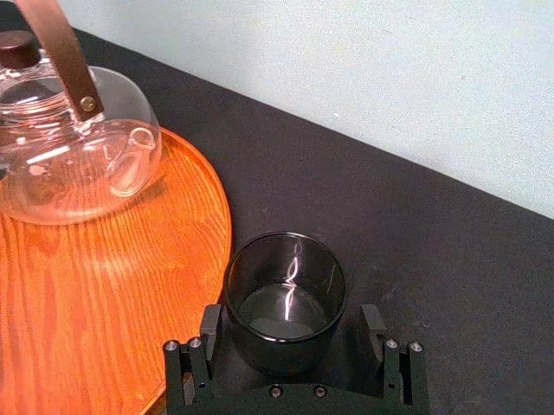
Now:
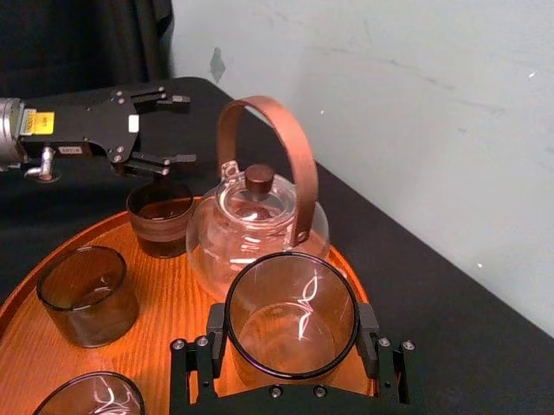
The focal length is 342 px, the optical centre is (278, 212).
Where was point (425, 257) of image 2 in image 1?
[282, 126]
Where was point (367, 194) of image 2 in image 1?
[215, 83]
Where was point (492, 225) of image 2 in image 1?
[332, 66]
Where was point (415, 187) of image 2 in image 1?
[254, 52]
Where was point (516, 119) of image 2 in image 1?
out of view
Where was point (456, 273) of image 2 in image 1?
[315, 133]
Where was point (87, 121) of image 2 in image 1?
out of view
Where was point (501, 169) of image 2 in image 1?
out of view
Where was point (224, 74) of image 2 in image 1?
out of view
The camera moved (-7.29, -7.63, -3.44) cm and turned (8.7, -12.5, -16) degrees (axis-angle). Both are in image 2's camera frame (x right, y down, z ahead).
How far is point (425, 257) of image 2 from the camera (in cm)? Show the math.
In image 1: (282, 126)
Lens distortion: small
Without the rotation = (282, 126) rotated by (-8.7, 12.5, 16) degrees = (373, 192)
Disparity in y = 192 - 257 = -65 px
Pixels from centre = 192 - 212 = -20 px
Depth = (focal length * move down - pixels from centre * move ahead) / disparity = (342 * (-7.63) - (-20) * (-3.44)) / (-65) = (-2609.46 - 68.8) / (-65) = -2678.26 / (-65) = 41.2 cm
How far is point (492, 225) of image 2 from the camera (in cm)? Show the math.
In image 1: (332, 66)
Lens distortion: small
Without the rotation = (332, 66) rotated by (-8.7, 12.5, 16) degrees = (440, 147)
Disparity in y = 147 - 225 = -78 px
Pixels from centre = 147 - 212 = -65 px
Depth = (focal length * move down - pixels from centre * move ahead) / disparity = (342 * (-7.63) - (-65) * (-3.44)) / (-78) = (-2609.46 - 223.6) / (-78) = -2833.06 / (-78) = 36.3 cm
